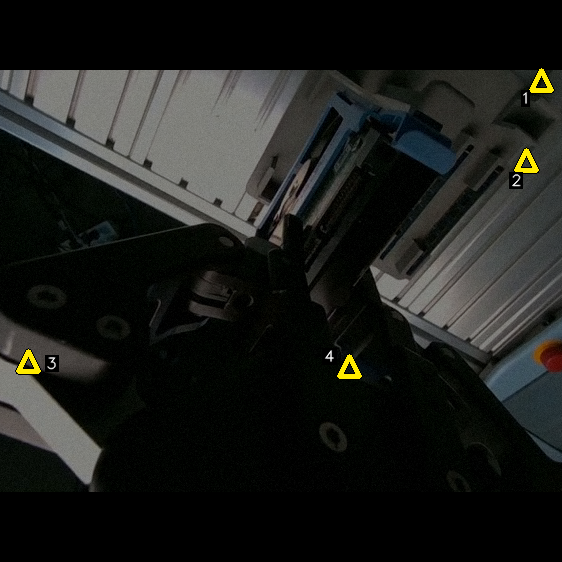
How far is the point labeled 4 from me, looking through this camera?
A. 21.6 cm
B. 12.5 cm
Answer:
B
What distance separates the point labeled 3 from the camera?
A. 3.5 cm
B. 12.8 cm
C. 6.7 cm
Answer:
C
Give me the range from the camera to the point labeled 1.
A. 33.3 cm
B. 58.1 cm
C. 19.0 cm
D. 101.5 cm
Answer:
A
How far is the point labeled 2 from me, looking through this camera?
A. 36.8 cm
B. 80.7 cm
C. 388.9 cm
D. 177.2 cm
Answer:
A
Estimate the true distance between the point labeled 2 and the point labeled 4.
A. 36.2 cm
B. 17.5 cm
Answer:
A
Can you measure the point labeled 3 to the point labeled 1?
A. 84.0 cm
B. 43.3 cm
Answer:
B
